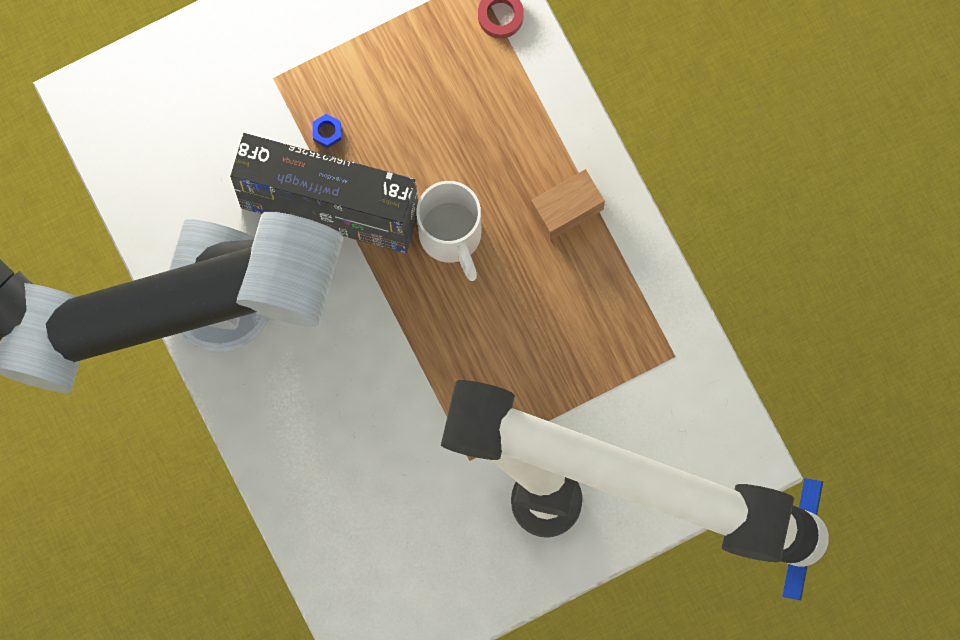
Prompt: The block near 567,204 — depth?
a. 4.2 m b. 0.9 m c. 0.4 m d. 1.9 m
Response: a. 4.2 m

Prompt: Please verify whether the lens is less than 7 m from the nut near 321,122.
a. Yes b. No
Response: a. Yes

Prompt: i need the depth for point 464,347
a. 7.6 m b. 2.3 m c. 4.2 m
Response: c. 4.2 m

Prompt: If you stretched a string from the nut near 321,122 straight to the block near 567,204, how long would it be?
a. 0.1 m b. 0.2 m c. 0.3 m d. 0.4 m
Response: c. 0.3 m

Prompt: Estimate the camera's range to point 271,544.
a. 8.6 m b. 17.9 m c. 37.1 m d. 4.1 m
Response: d. 4.1 m

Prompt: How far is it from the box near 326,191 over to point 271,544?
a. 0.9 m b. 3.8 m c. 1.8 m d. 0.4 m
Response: d. 0.4 m

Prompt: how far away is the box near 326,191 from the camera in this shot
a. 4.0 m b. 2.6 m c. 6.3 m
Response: a. 4.0 m

